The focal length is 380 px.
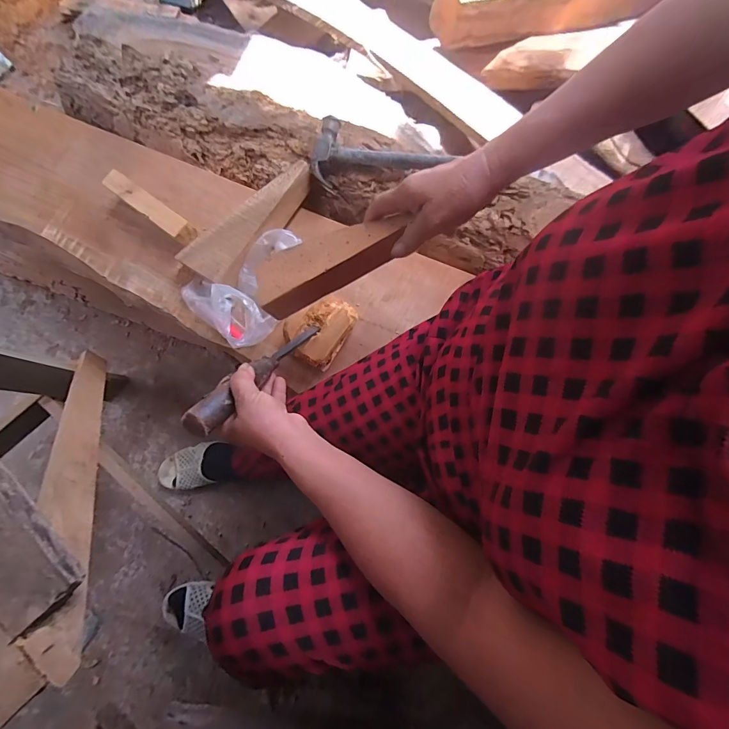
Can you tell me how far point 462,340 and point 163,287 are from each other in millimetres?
554

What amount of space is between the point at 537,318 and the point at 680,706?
0.541ft

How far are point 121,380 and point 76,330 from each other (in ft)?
0.652

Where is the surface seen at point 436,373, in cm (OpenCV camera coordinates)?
(6.8, 0.9, 35.9)

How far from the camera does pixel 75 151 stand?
775 mm

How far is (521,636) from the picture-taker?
0.684 ft

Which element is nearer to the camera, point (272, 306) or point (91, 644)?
point (272, 306)

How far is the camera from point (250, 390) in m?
0.386

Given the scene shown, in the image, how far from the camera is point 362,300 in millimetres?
594

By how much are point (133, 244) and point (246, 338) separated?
35.6cm

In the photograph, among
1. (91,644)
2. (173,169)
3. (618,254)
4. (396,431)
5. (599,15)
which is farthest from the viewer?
(599,15)

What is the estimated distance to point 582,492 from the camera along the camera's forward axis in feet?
0.548

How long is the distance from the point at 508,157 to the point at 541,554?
0.957 ft

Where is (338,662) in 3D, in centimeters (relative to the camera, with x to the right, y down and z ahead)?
(-2.0, 23.1, 29.5)

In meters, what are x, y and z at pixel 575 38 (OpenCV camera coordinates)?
(0.506, -0.782, 0.912)

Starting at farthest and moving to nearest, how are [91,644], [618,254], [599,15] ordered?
[599,15] → [91,644] → [618,254]

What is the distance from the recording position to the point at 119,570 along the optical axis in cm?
85.2

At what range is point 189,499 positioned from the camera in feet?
2.870

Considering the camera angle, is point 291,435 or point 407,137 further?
point 407,137

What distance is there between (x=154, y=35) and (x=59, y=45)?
0.514 m

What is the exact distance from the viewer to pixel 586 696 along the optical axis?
169mm

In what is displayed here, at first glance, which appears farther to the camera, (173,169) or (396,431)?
(173,169)

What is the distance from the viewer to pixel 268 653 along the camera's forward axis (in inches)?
11.36
